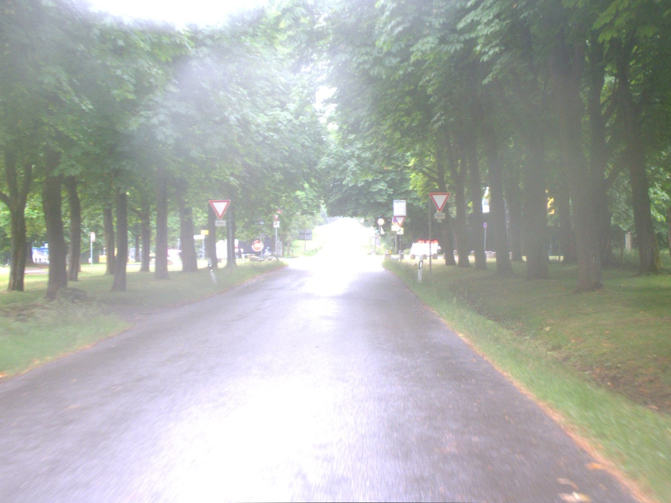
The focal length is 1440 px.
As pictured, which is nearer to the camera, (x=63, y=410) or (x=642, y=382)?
(x=63, y=410)

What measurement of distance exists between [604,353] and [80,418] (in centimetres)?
1183

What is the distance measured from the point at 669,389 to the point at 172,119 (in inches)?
674

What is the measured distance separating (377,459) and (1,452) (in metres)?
2.76

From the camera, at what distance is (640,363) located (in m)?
20.0

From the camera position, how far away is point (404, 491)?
8.46m

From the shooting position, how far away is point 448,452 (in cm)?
993

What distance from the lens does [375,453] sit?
9.87 metres

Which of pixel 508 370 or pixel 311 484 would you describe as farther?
pixel 508 370

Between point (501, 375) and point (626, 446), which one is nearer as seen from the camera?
point (626, 446)

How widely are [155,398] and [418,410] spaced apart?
2619 mm

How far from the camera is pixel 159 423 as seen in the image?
11.6 meters

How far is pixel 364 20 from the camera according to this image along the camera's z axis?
105 ft

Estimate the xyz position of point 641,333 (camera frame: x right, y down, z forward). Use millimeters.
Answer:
(5117, 1360, 24016)

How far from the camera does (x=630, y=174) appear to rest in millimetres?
58397

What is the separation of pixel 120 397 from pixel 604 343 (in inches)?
465

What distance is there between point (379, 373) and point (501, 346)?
3658mm

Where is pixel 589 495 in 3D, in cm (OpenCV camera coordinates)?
(151, 144, 852)

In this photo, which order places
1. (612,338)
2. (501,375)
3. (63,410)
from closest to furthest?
(63,410), (501,375), (612,338)

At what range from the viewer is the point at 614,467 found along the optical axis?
9.54 m

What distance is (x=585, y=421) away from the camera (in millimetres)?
11464

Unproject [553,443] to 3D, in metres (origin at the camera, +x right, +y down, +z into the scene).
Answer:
(1.60, 1.40, 10.52)

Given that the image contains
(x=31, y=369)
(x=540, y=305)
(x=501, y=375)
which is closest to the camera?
(x=501, y=375)
